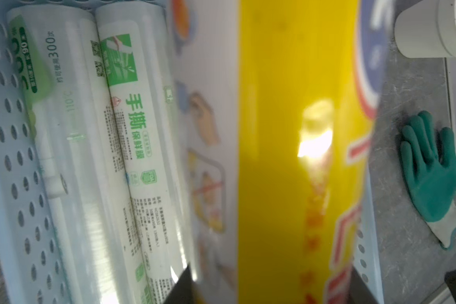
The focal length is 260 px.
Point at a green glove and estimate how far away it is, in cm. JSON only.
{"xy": [432, 172], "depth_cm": 38.9}
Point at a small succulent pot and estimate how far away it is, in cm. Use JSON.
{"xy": [432, 24], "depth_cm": 32.3}
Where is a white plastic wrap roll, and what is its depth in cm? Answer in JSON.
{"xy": [52, 32], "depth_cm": 16.4}
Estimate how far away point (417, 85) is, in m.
0.408
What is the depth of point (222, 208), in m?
0.056
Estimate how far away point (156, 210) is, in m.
0.195
